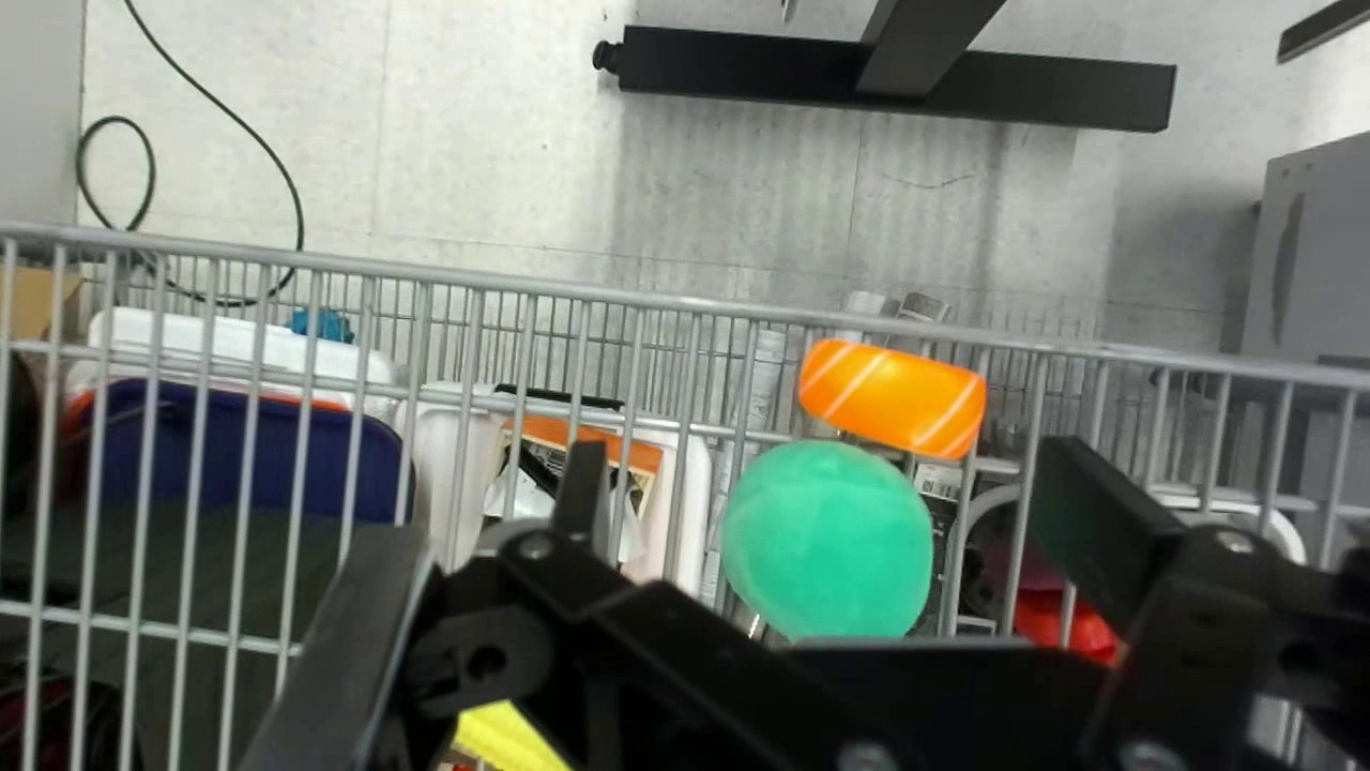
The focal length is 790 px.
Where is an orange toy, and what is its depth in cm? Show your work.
Position in the image: (896, 397)
Opposite edges: (800, 372), (981, 423)
Apparent size = sqrt((981 - 800)^2 + (423 - 372)^2) = 188 px
Actual size: about 5.8 cm
Distance = focal length * actual size / apparent size = 790 * 5.8 / 188 = 24.4 cm
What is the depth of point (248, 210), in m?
1.05
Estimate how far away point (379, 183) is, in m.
1.03
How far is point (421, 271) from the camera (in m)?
0.27
